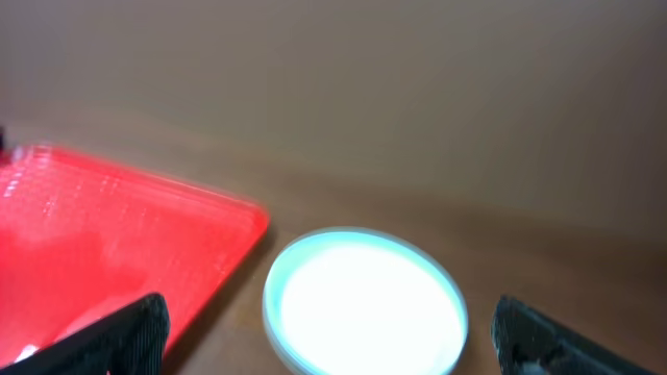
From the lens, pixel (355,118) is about 59cm away.
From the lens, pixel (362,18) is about 52cm away.
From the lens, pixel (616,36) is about 46cm away.
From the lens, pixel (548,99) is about 50cm away.
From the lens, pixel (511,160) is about 55cm away.
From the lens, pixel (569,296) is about 40cm away.
